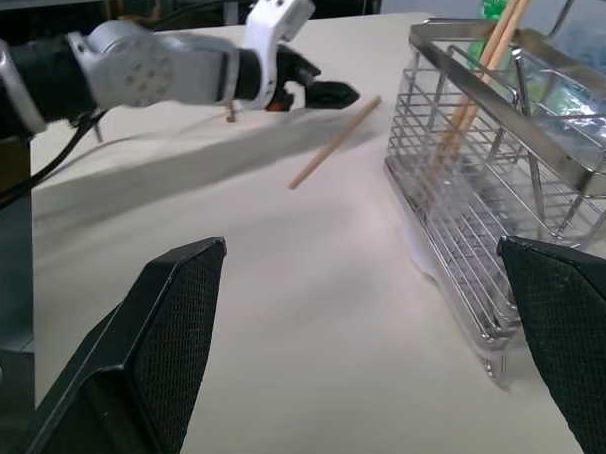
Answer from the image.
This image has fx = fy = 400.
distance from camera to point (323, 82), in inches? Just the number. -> 17.0
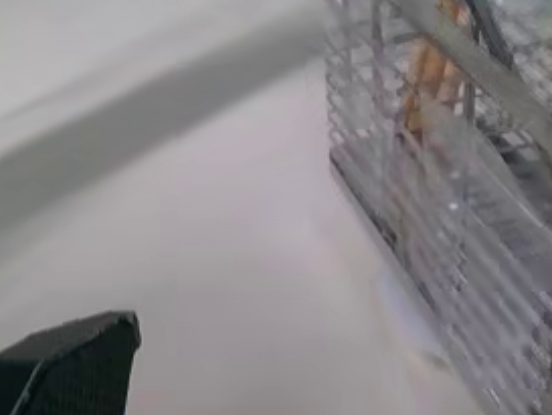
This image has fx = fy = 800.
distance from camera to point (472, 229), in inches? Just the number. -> 11.4
